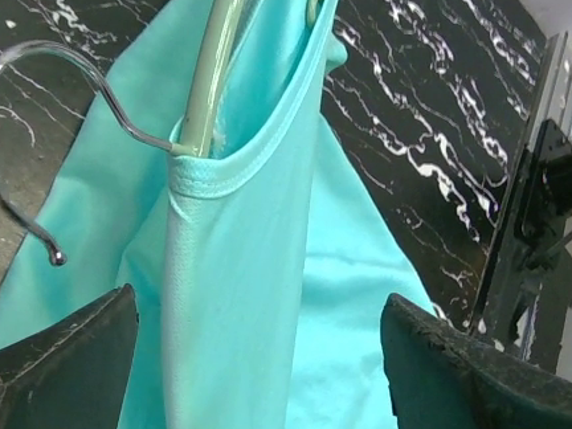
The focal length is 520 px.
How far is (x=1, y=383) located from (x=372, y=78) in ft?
1.467

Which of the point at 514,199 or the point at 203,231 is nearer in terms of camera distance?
the point at 203,231

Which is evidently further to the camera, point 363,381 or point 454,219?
point 454,219

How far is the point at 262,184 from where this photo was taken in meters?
0.227

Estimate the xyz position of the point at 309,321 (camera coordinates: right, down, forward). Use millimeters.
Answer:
(15, 72, 349)

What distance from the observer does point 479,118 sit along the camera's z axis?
575 mm

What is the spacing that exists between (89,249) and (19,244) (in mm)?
35

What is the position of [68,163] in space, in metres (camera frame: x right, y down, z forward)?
(-0.123, -0.029, 0.289)

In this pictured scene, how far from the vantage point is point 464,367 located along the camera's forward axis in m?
0.091

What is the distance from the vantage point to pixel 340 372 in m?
0.360

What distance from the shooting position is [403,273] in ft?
1.329

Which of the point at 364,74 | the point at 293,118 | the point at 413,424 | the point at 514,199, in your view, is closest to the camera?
the point at 413,424

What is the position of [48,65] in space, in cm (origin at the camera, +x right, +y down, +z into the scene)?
(-14.0, -8.8, 30.2)

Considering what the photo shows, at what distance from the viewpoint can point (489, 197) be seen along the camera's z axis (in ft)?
1.782

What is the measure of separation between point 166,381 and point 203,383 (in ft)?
0.055

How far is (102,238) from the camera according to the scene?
283 millimetres

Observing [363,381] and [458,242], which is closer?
[363,381]

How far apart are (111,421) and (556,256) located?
57.0cm

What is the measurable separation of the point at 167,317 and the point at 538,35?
0.722 metres

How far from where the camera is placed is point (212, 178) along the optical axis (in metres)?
0.191

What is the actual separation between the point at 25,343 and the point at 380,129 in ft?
1.332

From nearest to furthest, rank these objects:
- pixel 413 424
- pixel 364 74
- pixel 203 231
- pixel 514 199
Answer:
pixel 413 424 < pixel 203 231 < pixel 364 74 < pixel 514 199

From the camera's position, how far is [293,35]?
0.261m
